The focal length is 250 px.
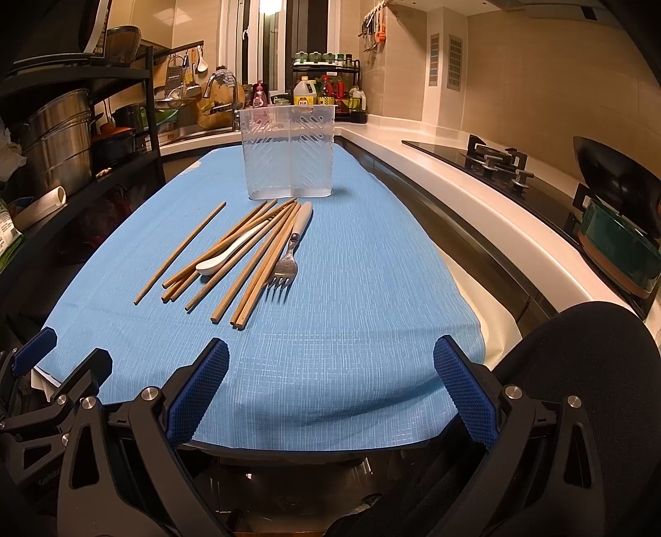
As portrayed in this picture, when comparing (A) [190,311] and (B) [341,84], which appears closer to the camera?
(A) [190,311]

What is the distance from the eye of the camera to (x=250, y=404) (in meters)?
0.14

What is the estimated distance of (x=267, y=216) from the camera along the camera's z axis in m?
0.33

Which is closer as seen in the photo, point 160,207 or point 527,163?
point 160,207

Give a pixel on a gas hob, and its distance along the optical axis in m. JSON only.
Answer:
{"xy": [496, 161], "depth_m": 0.402}

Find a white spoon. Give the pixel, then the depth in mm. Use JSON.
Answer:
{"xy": [212, 265], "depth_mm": 234}

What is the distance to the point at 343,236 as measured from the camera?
0.999 ft

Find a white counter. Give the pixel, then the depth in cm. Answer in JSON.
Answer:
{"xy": [475, 198], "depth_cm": 29.1}

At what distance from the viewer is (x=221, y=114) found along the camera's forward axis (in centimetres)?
117.2

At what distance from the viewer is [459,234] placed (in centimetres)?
36.4

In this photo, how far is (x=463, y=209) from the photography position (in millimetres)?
316

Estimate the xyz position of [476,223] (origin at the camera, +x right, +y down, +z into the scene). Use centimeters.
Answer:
(19.4, -6.2, 29.4)

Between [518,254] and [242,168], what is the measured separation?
0.61m

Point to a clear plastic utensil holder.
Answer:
(289, 153)

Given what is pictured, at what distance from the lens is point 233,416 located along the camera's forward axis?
137mm

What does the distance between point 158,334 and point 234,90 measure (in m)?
1.44

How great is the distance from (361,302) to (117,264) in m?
0.32

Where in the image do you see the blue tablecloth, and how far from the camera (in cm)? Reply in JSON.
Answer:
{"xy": [372, 269], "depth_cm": 25.3}

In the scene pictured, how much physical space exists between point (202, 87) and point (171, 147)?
0.61m

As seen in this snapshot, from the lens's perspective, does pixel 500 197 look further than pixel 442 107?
No

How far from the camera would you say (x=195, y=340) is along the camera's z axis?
17.3 cm

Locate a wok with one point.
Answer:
[620,182]

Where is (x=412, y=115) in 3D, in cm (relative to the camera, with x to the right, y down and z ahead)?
(41.1, -77.7, 105.5)
